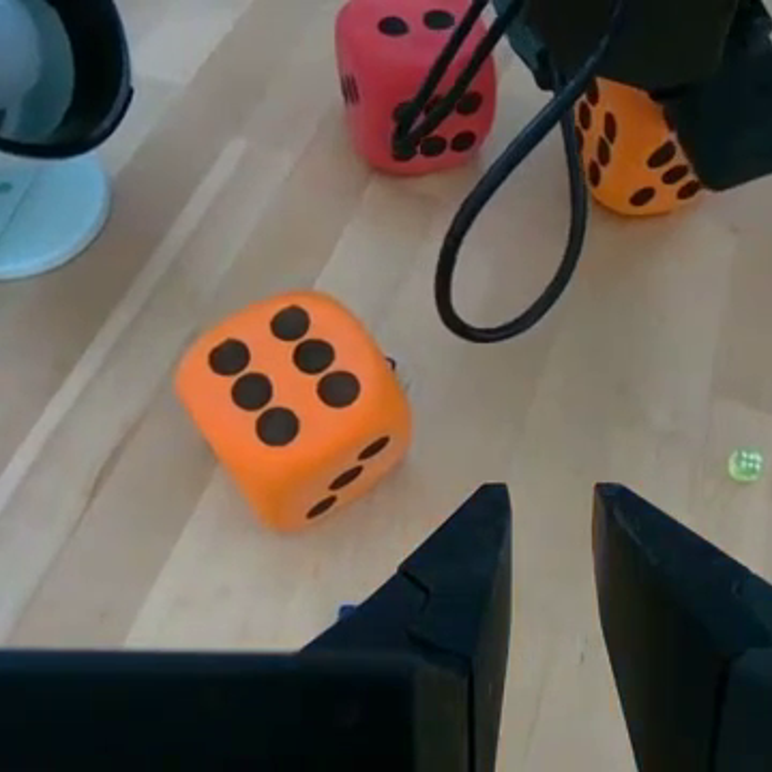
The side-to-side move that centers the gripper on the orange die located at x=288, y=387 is 94mm to the left.
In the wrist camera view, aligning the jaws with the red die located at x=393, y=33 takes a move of 63mm to the left and 119mm up.
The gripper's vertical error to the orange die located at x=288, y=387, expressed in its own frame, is 45mm down.
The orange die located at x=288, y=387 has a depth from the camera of 305mm.
